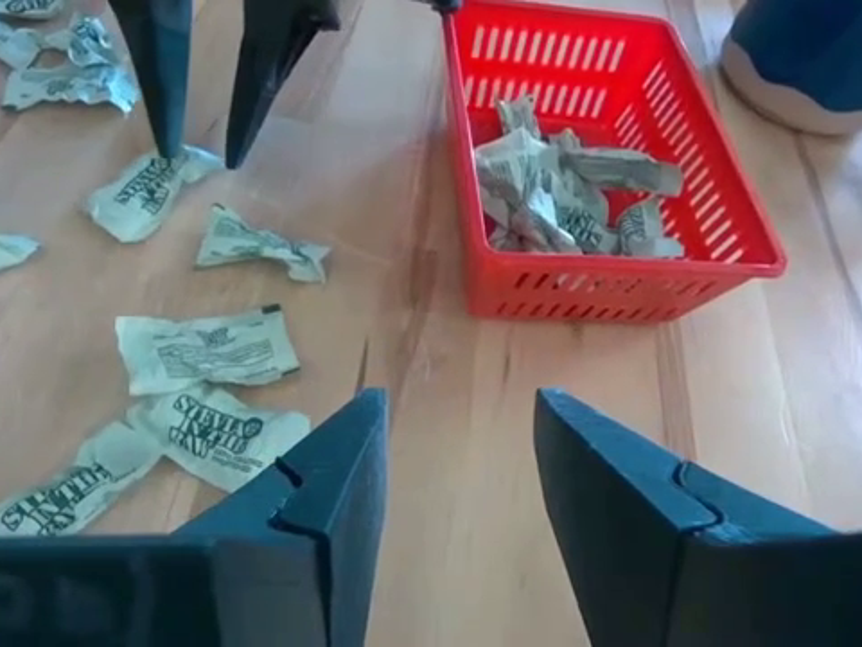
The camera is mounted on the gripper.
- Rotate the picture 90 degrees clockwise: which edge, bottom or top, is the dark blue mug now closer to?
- bottom
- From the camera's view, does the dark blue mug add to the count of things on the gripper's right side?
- yes
